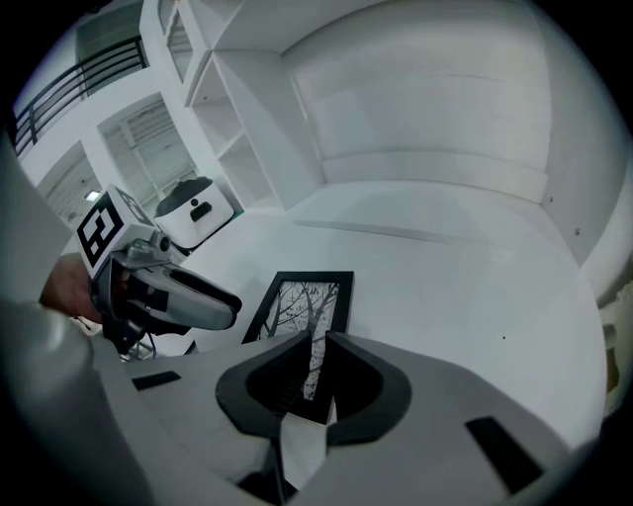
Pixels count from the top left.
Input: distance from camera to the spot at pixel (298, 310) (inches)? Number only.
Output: 6.5
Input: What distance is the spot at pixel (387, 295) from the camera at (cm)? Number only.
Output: 16.1
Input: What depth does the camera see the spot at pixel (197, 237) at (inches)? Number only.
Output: 33.4
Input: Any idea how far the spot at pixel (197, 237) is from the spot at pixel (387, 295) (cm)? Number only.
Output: 112.6
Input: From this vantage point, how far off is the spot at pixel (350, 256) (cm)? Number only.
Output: 22.6
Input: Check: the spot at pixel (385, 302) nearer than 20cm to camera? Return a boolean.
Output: true
